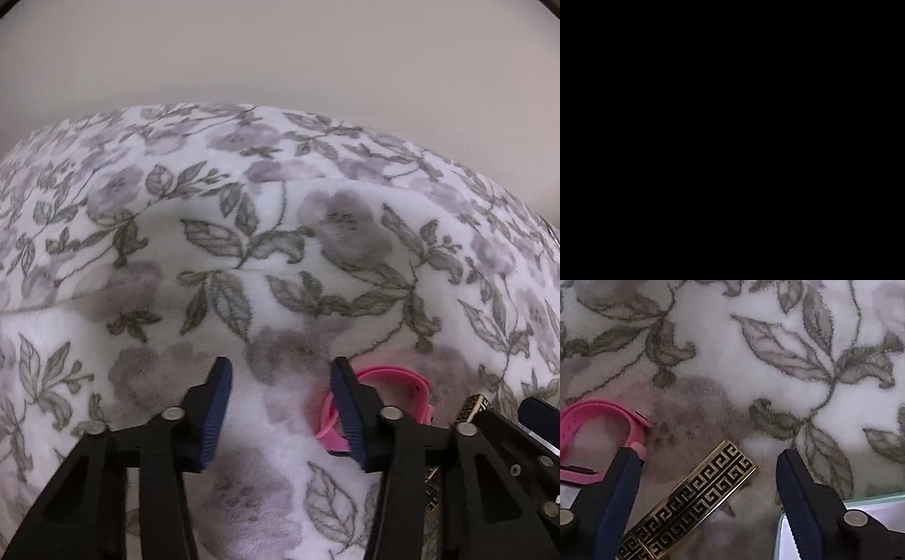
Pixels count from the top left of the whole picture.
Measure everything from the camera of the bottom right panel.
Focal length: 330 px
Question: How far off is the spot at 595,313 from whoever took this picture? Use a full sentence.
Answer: The distance from the camera to the spot at 595,313 is 18.9 cm.

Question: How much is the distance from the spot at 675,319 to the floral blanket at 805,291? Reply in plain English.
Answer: Straight-line distance, the spot at 675,319 to the floral blanket at 805,291: 7.7 cm.

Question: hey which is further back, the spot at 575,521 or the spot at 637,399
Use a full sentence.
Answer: Of the spot at 575,521 and the spot at 637,399, the one sitting further away is the spot at 637,399.

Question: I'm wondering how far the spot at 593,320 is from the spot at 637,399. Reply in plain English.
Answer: Straight-line distance, the spot at 637,399 to the spot at 593,320: 6.5 cm.

